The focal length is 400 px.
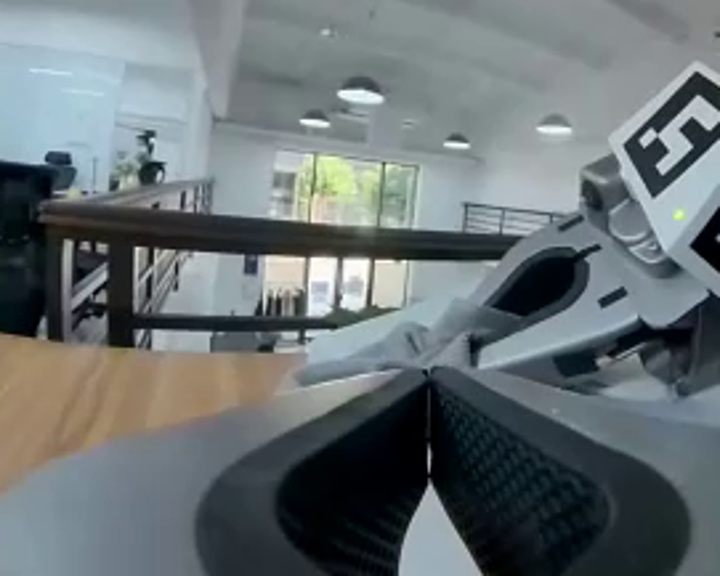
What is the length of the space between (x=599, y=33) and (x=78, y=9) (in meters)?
6.744

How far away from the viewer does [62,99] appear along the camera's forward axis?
3.984m

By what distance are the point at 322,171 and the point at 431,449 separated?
614.0cm

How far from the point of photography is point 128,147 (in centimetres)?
454.4

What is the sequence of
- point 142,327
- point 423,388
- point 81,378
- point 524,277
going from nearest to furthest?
point 423,388, point 524,277, point 81,378, point 142,327

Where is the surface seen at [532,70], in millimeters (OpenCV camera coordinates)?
(2611, -3245, 5114)

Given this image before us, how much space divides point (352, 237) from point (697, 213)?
37.17 inches

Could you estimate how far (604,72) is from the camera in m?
4.633

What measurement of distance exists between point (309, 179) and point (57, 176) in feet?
11.065

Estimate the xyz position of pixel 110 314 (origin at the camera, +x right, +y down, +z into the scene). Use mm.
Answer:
(-550, 82, 874)

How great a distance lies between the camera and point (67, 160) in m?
4.157

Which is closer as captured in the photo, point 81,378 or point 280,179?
point 81,378

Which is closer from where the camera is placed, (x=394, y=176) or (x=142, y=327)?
(x=142, y=327)

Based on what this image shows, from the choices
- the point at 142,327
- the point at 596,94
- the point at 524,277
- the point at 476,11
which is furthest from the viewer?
the point at 596,94

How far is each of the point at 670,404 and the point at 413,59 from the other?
19.734 ft

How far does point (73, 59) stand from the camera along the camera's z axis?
152.99 inches

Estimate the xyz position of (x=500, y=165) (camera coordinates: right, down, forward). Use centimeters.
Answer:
(221.8, -187.5, 589.1)

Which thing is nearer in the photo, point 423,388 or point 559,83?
point 423,388

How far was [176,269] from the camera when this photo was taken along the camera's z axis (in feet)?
10.815

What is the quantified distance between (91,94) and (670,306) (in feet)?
18.535

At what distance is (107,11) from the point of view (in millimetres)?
3742

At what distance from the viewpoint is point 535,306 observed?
22.7 cm

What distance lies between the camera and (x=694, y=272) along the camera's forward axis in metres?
0.119
